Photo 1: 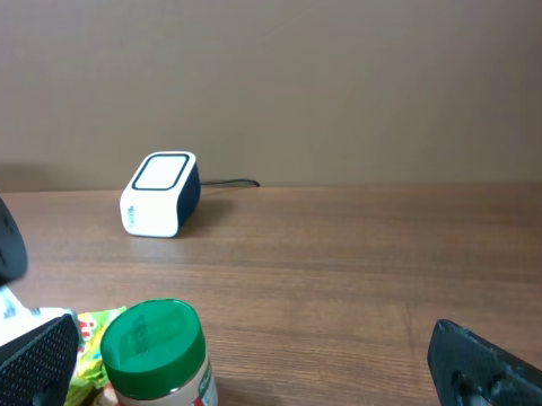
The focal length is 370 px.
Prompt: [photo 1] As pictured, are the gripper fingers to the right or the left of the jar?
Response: Right

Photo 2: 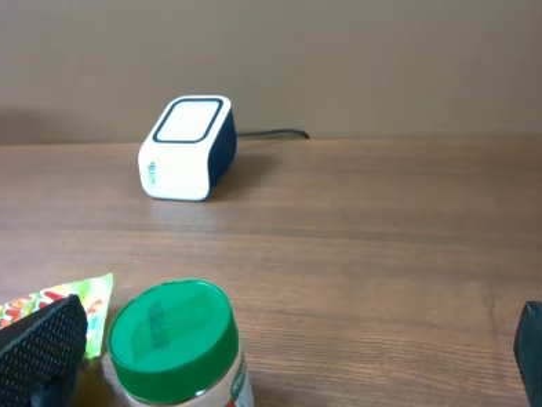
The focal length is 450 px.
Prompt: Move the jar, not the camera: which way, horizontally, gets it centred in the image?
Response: Right

